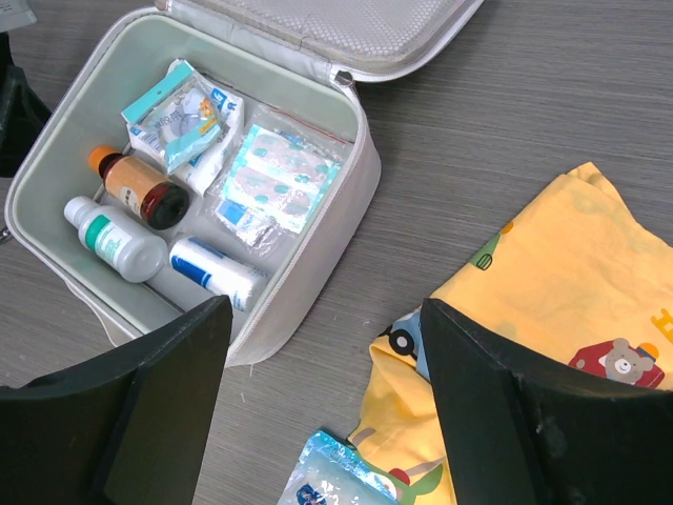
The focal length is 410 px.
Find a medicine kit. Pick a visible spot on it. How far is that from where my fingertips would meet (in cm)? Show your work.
Where the fingertips would meet: at (324, 306), depth ≈ 14.9 cm
Medicine kit: at (235, 88), depth ≈ 39.8 cm
Ahead = object depth - fingertip depth = 39.8 - 14.9 = 24.9 cm
Right of the fingertips ≈ -9.0 cm
Down from the fingertips ≈ -18.1 cm
Distance = √(ahead² + right² + down²) = √(24.9² + (-9.0)² + (-18.1)²) = 32.1 cm
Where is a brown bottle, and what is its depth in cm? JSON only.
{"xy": [155, 199], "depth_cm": 34.7}
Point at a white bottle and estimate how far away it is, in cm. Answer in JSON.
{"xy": [137, 253], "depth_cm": 34.6}
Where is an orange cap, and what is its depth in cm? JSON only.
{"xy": [101, 152], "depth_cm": 38.4}
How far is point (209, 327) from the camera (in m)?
0.126
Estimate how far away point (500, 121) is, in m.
0.340
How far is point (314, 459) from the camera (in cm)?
31.7
